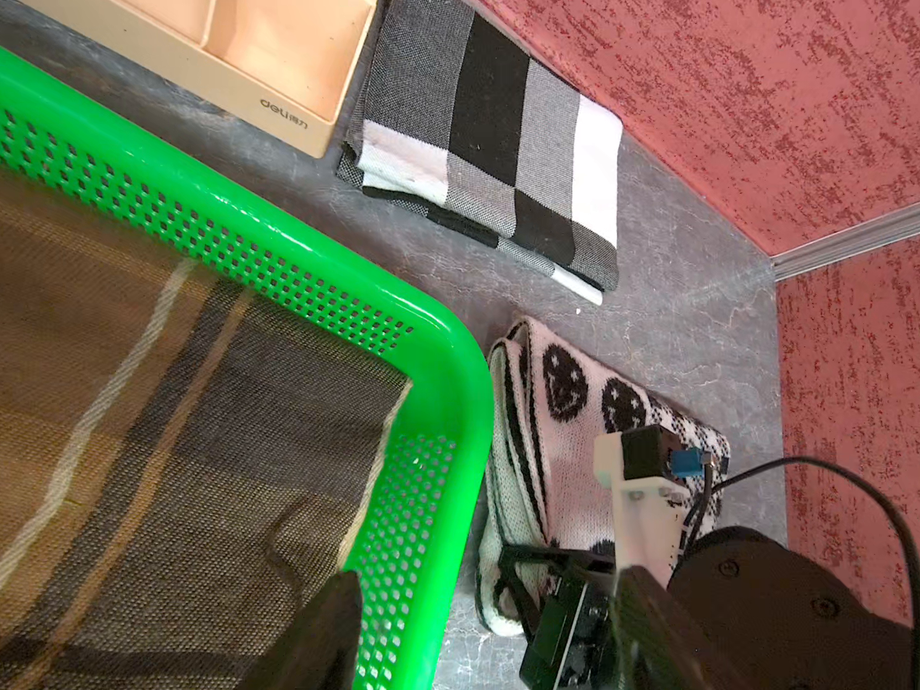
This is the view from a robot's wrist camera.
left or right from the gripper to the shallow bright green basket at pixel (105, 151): left
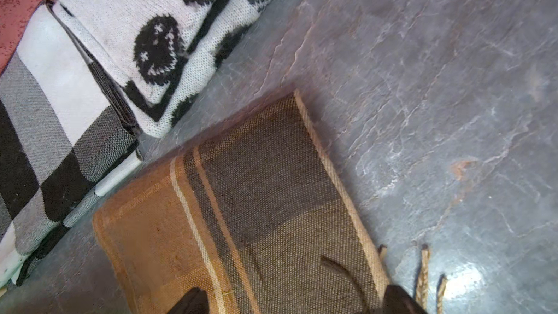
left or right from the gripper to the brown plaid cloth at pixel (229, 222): left
